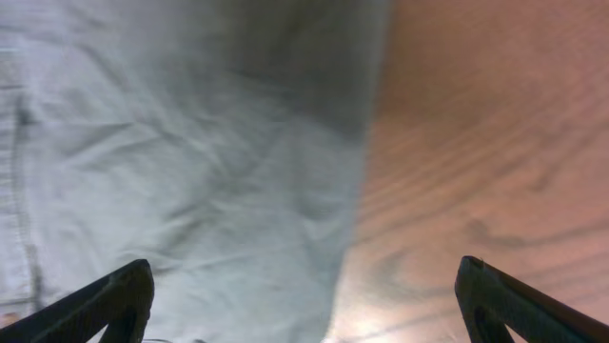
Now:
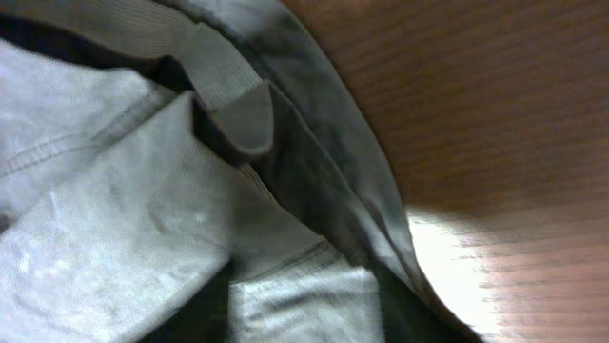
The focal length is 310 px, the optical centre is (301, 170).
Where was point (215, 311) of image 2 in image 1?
on the gripper
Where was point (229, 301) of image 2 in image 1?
on the gripper
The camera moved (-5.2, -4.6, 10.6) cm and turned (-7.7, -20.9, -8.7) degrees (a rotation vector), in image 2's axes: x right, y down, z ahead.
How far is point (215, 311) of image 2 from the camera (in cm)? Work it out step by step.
Match in image 1: it moves with the camera, so can't triangulate
Estimated depth ≈ 6.9 cm
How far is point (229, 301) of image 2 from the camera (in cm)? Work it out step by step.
Match in image 1: it moves with the camera, so can't triangulate
Estimated depth ≈ 7.9 cm
